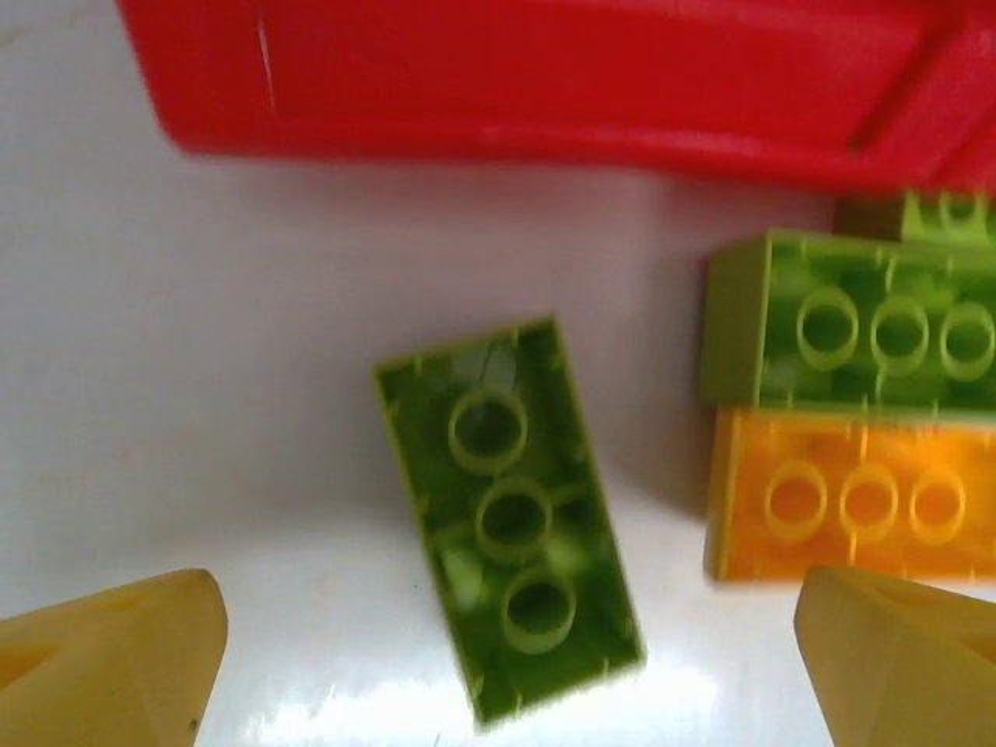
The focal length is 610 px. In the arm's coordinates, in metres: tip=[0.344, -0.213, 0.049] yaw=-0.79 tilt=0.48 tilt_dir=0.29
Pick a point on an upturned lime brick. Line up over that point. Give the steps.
Upturned lime brick: at (508, 519)
Going straight down, the gripper lands at: (495, 579)
Gap right in the image ≈ 0.003 m
Gap up in the image ≈ 0.009 m
Image right, in the arm's axes = (cos(yaw), sin(yaw)) = (cos(-0.79), sin(-0.79)) = (0.704, -0.710)
Image up, in the arm's axes = (-sin(yaw), cos(yaw)) = (0.710, 0.704)
Move = gap right × image right + gap up × image up = 0.003 × (0.704, -0.710) + 0.009 × (0.710, 0.704) = (0.009, 0.004) m
Goal = tip + move = (0.344, -0.213) + (0.009, 0.004) = (0.353, -0.209) m
Distance to move = √(0.009² + 0.004²) = 0.010 m
Lined up to begin with (within 0.02 m)? 0.010 < 0.02, so yes
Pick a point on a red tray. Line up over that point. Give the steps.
Red tray: at (545, 78)
Going straight down, the gripper lands at: (495, 579)
Gap right in the image ≈ 0.003 m
Gap up in the image ≈ 0.076 m
Image right, in the arm's axes = (cos(yaw), sin(yaw)) = (cos(-0.79), sin(-0.79)) = (0.704, -0.710)
Image up, in the arm's axes = (-sin(yaw), cos(yaw)) = (0.710, 0.704)
Move = gap right × image right + gap up × image up = 0.003 × (0.704, -0.710) + 0.076 × (0.710, 0.704) = (0.056, 0.051) m
Goal = tip + move = (0.344, -0.213) + (0.056, 0.051) = (0.400, -0.162) m
Distance to move = √(0.056² + 0.051²) = 0.076 m
Lined up to begin with (within 0.02 m)? 0.076 ≥ 0.02, so no
